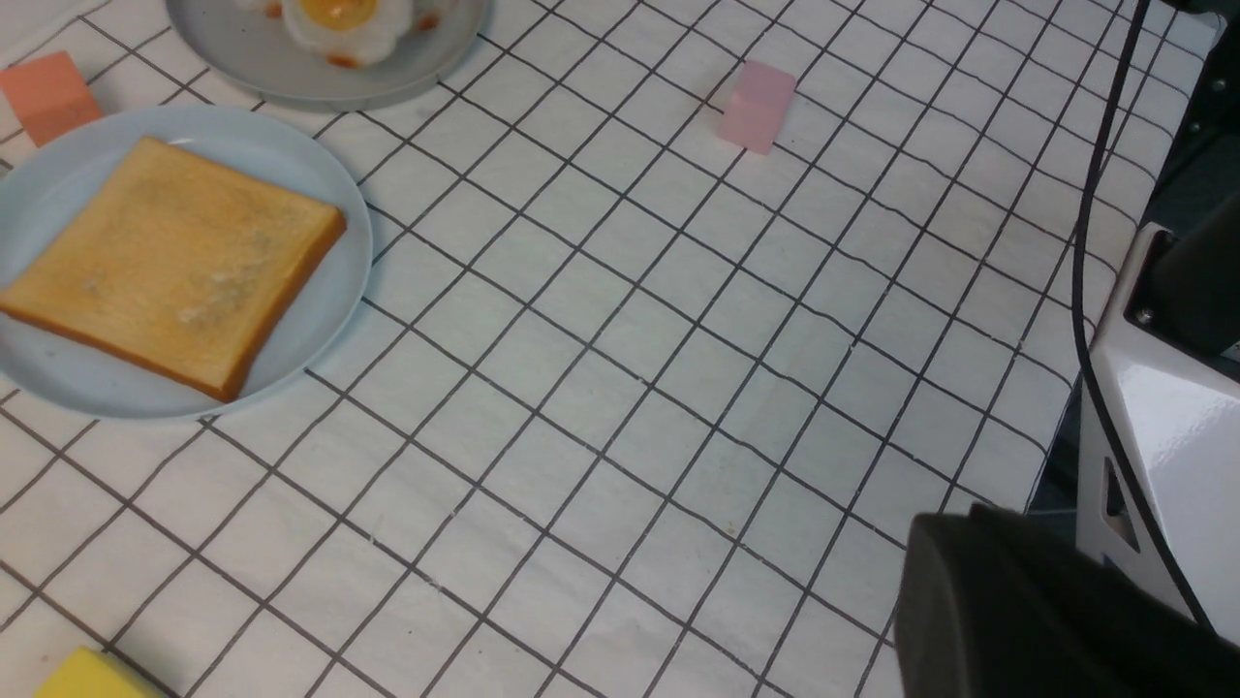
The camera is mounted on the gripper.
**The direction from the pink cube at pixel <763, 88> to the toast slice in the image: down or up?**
down

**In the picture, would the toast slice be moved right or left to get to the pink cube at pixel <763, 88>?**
right

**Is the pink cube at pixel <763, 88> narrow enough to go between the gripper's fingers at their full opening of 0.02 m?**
nope

